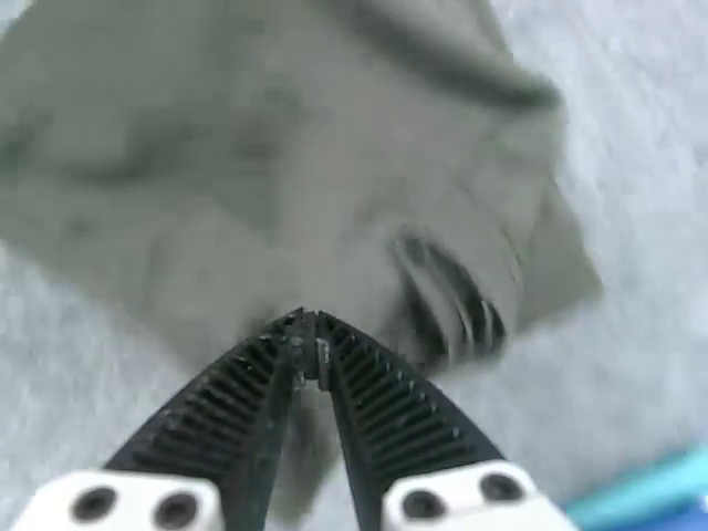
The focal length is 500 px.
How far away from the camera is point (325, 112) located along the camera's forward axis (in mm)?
169

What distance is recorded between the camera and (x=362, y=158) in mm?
174

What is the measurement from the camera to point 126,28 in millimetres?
160

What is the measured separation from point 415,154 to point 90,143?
0.11 metres

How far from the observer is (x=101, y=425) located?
0.692 feet

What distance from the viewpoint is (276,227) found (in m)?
0.18

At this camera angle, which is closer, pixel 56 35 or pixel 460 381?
pixel 56 35

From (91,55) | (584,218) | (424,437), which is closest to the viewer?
(424,437)

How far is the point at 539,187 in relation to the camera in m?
0.19

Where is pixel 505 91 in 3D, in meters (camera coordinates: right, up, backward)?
(0.054, 0.058, -0.174)

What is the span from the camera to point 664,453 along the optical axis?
23.5 centimetres

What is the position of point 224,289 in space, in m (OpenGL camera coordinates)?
(-0.045, -0.011, -0.183)

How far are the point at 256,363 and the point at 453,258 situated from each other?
0.306 feet

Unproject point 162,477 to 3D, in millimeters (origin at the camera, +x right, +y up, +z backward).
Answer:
(-29, -34, -78)

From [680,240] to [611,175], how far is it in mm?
43

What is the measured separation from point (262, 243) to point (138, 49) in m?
0.07

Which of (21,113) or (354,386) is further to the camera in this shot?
(21,113)

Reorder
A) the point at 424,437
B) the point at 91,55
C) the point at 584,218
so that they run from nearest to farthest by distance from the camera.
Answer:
the point at 424,437
the point at 91,55
the point at 584,218

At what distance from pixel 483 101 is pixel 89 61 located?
0.428 feet

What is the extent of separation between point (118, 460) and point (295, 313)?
0.202ft

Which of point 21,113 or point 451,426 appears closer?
point 451,426

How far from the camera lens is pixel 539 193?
7.35 inches

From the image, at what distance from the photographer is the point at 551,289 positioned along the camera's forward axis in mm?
199
